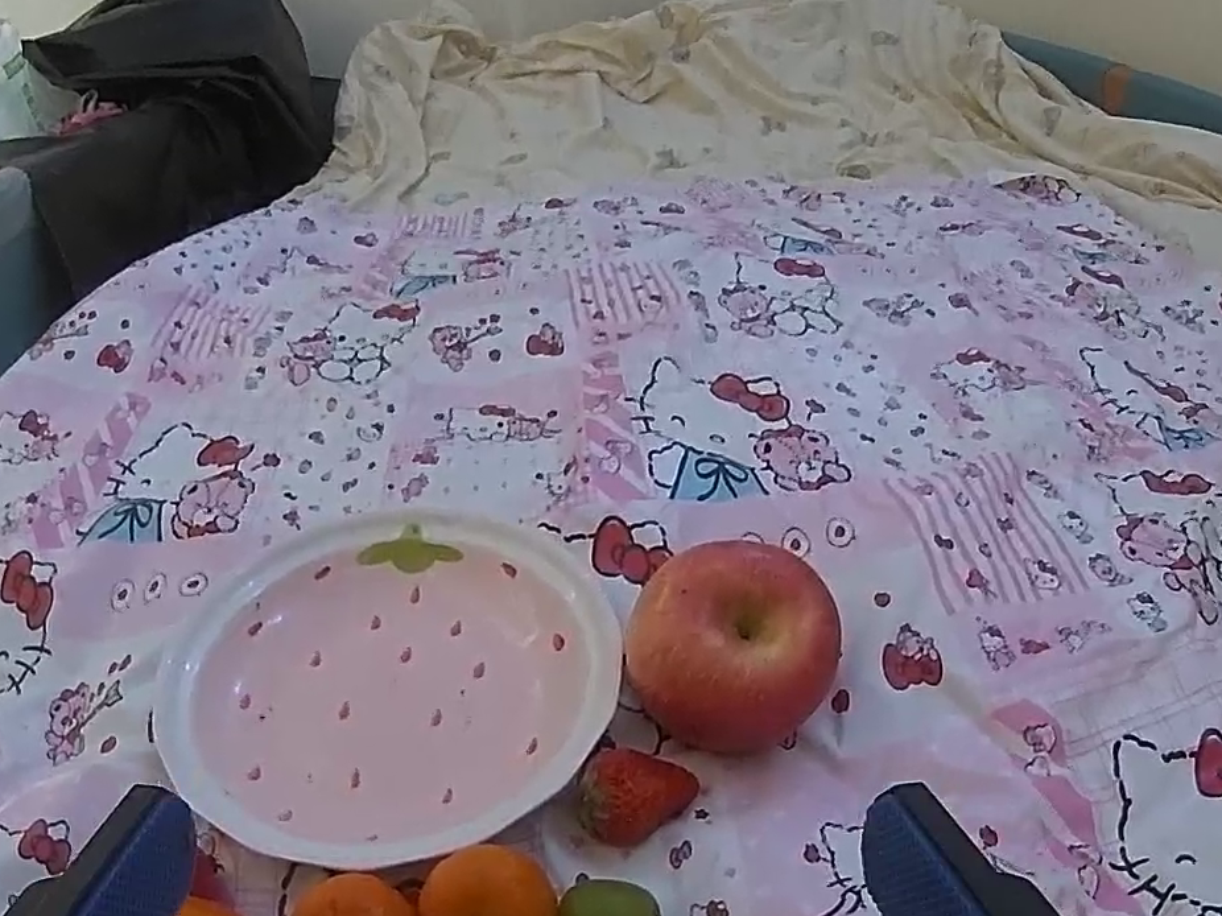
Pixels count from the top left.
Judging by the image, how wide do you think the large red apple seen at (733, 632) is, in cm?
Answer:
About 7.8cm across.
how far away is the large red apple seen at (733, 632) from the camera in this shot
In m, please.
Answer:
Depth: 0.287m.
